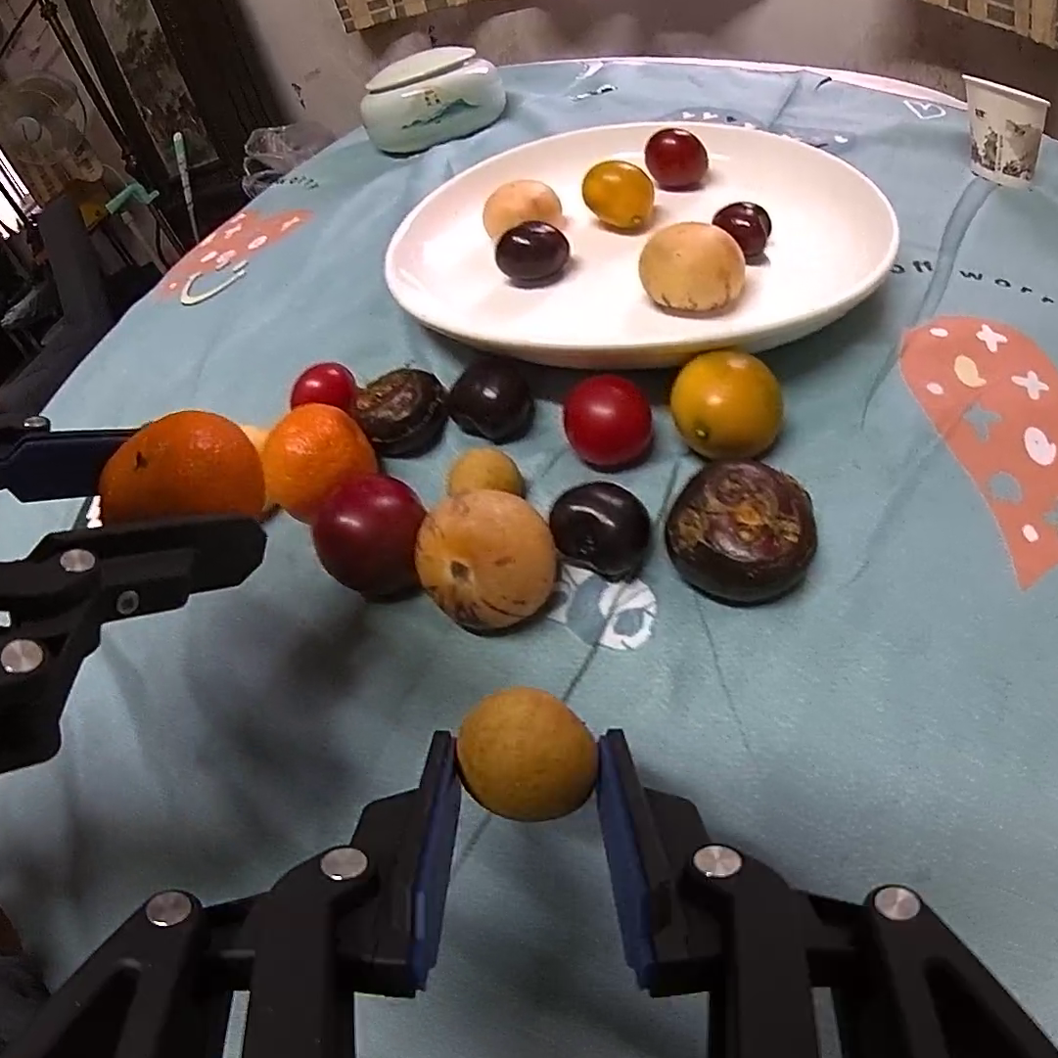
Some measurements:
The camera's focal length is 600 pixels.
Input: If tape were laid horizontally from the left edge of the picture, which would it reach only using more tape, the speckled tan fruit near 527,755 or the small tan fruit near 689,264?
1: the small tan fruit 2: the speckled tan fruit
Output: 1
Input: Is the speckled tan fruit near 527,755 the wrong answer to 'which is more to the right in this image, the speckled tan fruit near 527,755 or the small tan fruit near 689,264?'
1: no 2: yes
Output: 2
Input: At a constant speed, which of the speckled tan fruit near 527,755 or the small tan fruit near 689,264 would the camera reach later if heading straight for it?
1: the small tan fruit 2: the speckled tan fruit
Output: 1
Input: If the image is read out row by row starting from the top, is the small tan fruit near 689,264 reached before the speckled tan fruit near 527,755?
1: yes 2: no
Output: 1
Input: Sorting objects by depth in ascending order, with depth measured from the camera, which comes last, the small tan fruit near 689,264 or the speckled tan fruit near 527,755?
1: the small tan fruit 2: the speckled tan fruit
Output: 1
